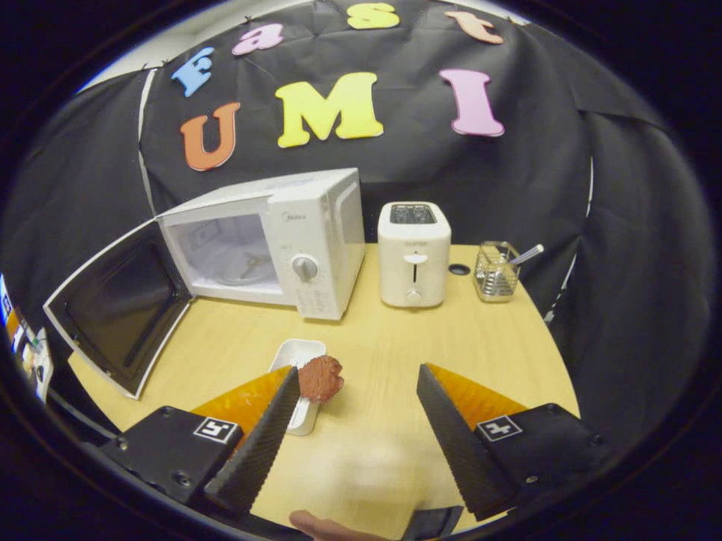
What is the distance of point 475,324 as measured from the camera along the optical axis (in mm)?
396

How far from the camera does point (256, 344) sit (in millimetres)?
381

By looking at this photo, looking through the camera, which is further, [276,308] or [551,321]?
[551,321]

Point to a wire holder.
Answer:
[496,274]

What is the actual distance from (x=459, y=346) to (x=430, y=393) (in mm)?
272

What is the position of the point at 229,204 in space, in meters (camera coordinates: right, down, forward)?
(-0.214, -0.126, 0.341)

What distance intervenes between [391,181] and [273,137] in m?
0.437

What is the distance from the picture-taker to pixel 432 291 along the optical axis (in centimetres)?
43.3

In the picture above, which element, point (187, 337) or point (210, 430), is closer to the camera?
point (210, 430)

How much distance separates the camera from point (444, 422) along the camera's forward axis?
87 mm

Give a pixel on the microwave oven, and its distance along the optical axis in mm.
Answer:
(286, 240), 347 mm

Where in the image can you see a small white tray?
[298,361]

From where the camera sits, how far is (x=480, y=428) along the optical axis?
65 mm

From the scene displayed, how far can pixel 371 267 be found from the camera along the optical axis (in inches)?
24.05

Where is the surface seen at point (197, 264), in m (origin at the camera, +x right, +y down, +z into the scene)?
(-0.395, -0.018, 0.486)

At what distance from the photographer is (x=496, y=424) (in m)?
0.064

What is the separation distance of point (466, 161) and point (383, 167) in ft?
0.866

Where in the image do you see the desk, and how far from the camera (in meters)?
(392, 353), 0.355 meters

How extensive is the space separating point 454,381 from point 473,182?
0.731 metres

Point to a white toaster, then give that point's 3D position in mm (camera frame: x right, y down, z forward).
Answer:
(414,252), at (90, -35, 396)

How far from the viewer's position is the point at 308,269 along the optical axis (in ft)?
1.191

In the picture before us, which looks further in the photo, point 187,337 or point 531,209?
point 531,209
